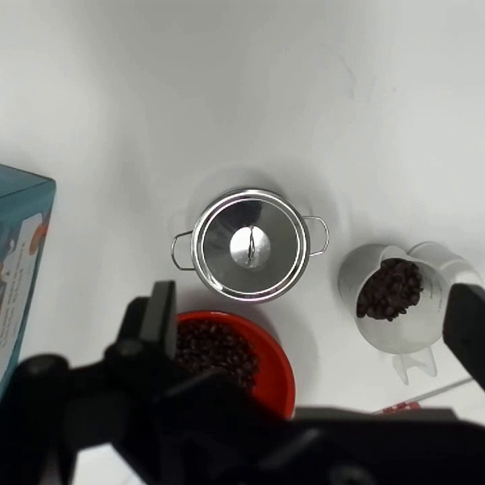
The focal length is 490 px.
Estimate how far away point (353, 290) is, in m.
0.425
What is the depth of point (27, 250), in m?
0.430
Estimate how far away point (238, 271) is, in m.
0.432
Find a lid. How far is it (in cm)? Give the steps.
Position in the image: (222, 252)
Edges: (192, 245), (308, 245)
Size in pixels = 308 − 192 = 116 px
True size ≈ 9.6 cm
Depth = focal length × true size ÷ size in pixels = 490 × 9.6 ÷ 116 = 40.6 cm
